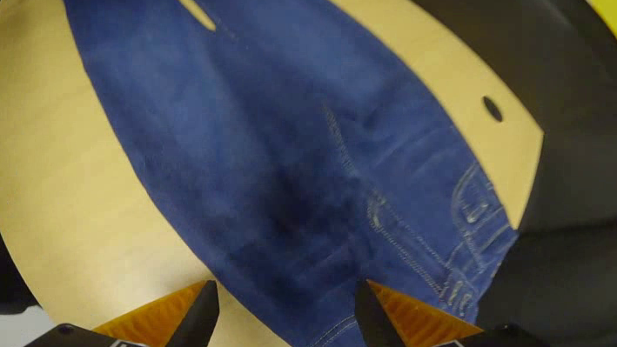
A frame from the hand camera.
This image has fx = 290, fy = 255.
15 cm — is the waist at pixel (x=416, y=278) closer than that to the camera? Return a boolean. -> false
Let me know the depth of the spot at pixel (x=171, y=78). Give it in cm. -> 22.9
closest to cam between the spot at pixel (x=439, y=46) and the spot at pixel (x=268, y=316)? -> spot at pixel (x=268, y=316)
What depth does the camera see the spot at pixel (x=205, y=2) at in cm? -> 29.7
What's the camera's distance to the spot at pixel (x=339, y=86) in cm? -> 29.2
